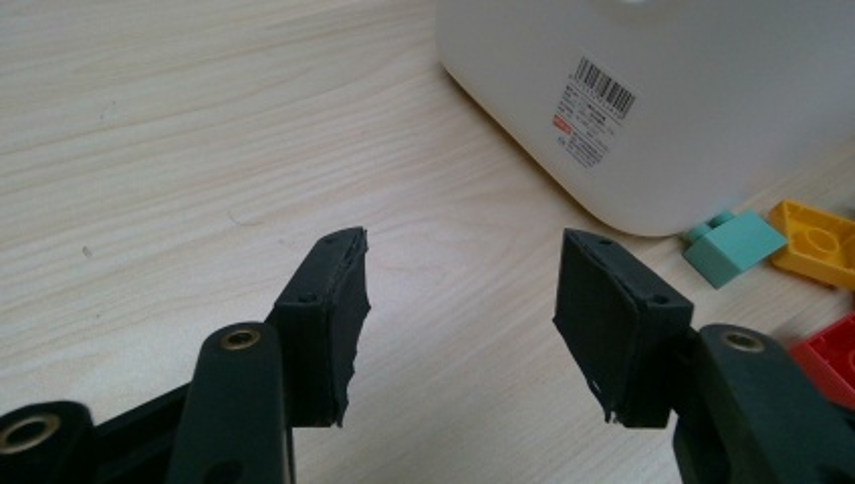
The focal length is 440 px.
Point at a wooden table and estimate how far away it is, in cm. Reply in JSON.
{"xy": [152, 152], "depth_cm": 19.3}
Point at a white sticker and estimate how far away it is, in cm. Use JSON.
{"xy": [591, 124], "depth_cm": 15.8}
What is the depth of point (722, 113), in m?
0.128
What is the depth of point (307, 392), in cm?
7.3
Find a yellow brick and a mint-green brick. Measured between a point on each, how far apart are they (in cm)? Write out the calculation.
Yellow brick: pixel (817, 240), depth ≈ 18.8 cm
Mint-green brick: pixel (735, 245), depth ≈ 17.2 cm
Difference in the image plane ≈ 4.7 cm
Depth difference = 18.8 − 17.2 = 1.6 cm
Total distance = √(difference in the image plane² + depth difference²) = √(4.7² + 1.6²) = 5.0 cm
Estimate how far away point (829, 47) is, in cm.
11.0
